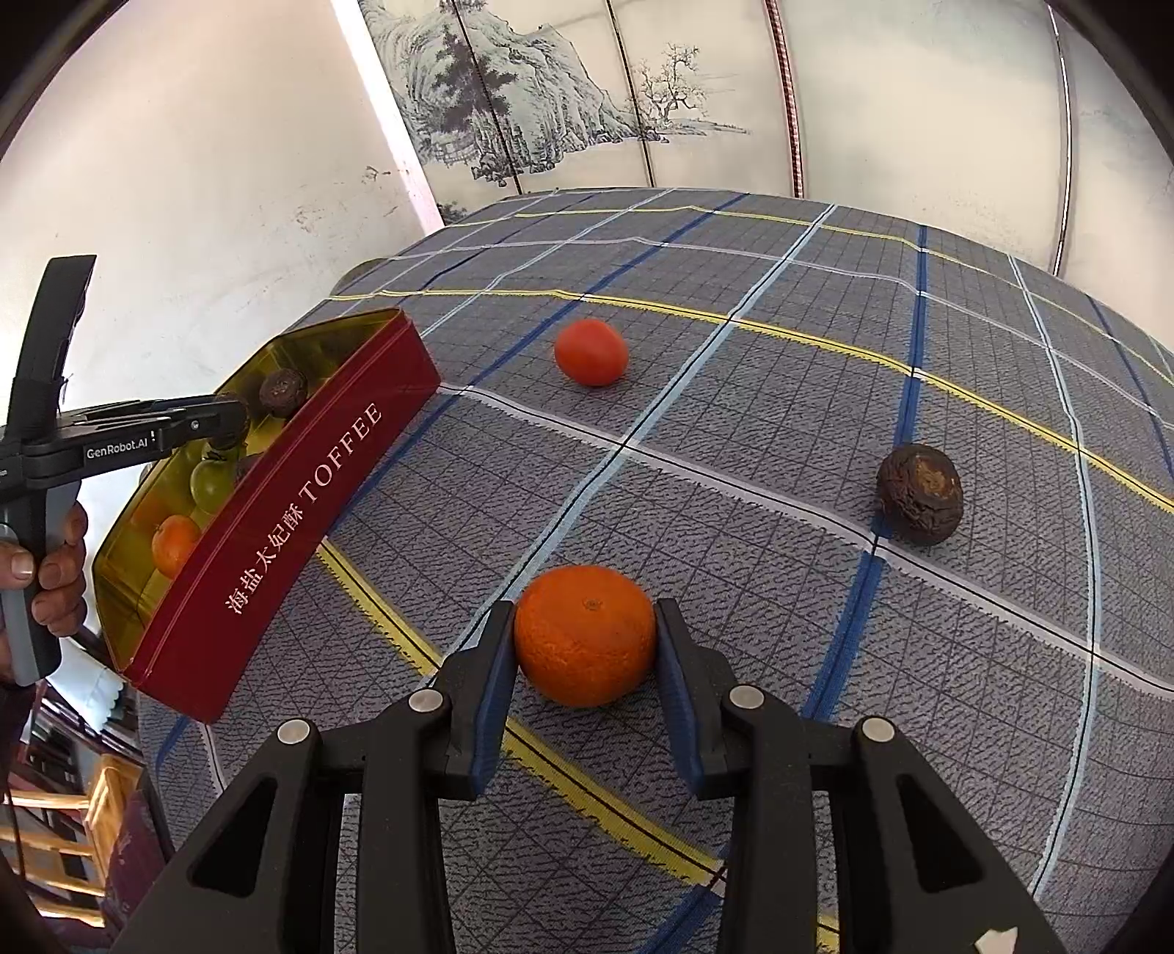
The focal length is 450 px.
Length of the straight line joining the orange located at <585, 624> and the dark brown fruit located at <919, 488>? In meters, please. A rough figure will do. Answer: 0.11
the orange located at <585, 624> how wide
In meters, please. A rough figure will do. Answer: 0.03
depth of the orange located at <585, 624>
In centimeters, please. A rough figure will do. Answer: 10
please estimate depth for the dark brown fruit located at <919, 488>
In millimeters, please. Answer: 112
